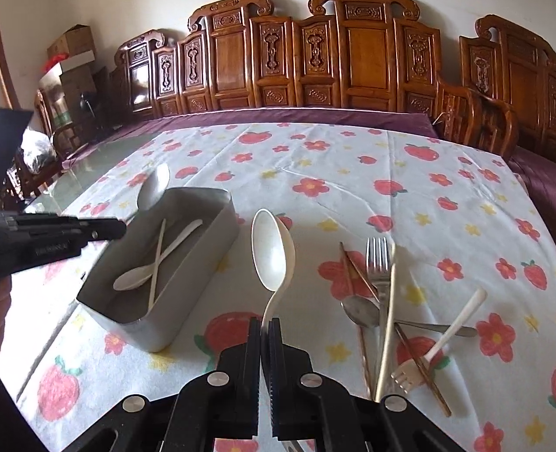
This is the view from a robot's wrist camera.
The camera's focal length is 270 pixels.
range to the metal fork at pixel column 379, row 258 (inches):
11
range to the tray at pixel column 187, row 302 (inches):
10
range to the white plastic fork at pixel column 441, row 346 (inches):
8
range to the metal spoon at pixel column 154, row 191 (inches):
9
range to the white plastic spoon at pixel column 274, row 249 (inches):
7
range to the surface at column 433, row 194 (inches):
15
